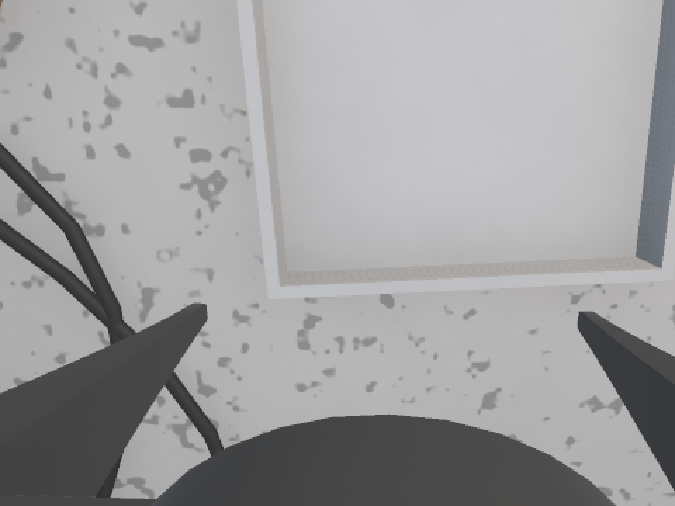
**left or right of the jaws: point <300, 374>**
left

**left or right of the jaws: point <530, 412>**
right

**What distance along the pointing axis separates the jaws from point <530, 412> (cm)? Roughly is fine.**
5 centimetres

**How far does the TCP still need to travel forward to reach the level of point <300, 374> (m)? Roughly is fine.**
0.05 metres

